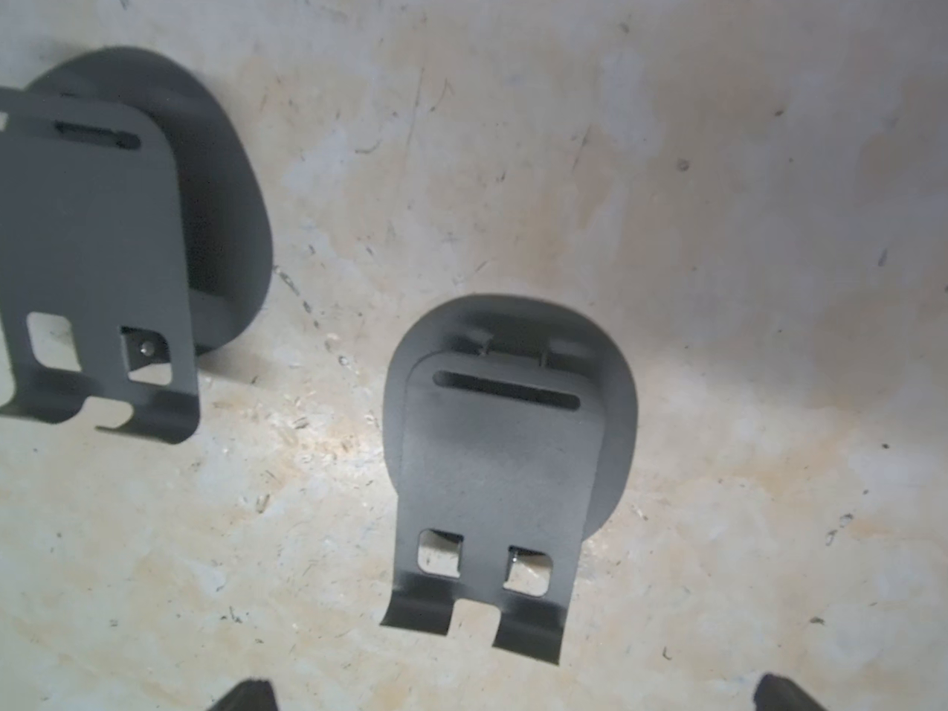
Side to side, the width of the phone stand is about 8 cm.
From the lens, the phone stand is about 15 cm away.
